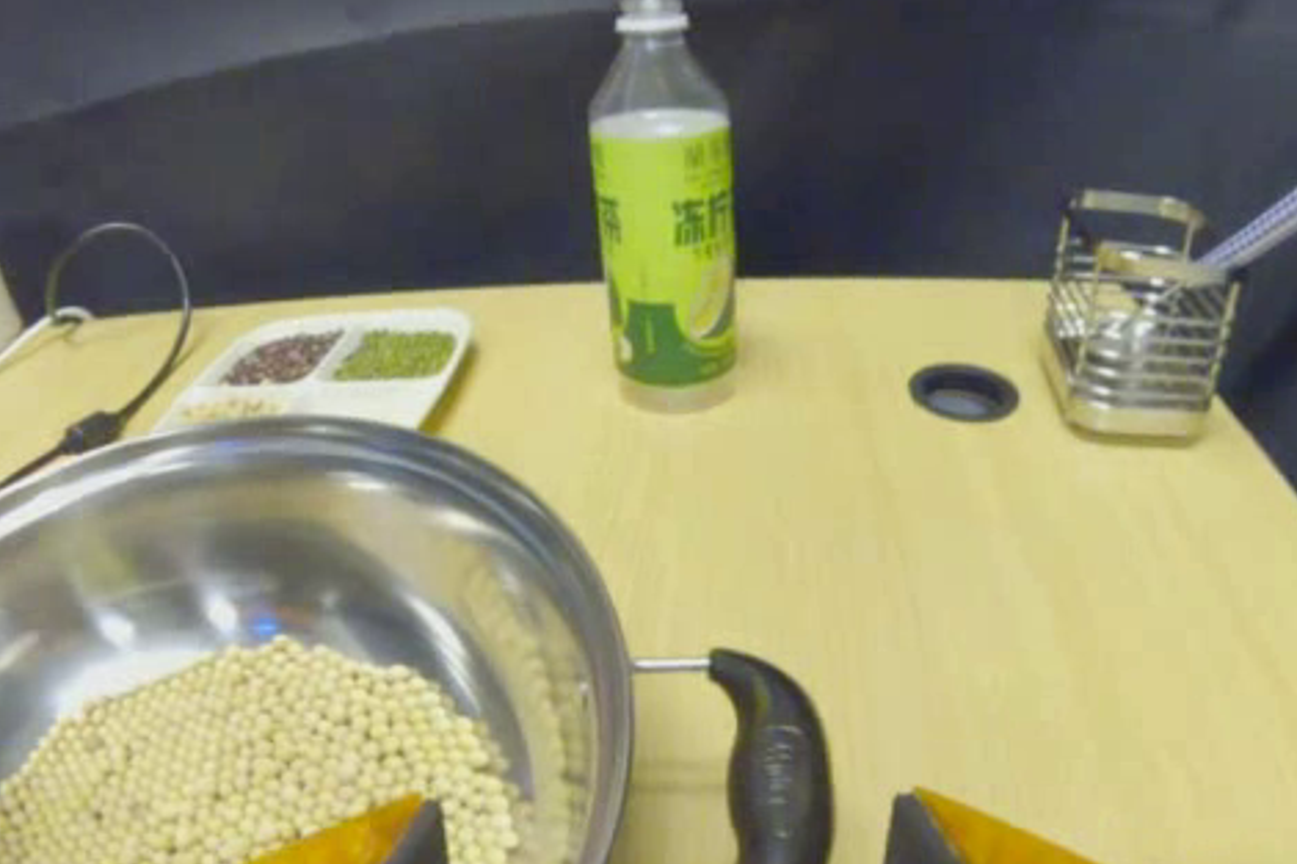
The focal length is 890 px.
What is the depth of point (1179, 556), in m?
0.317
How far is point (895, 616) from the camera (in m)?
0.304
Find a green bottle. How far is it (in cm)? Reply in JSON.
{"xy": [663, 117], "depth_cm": 34.5}
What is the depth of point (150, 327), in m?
0.573
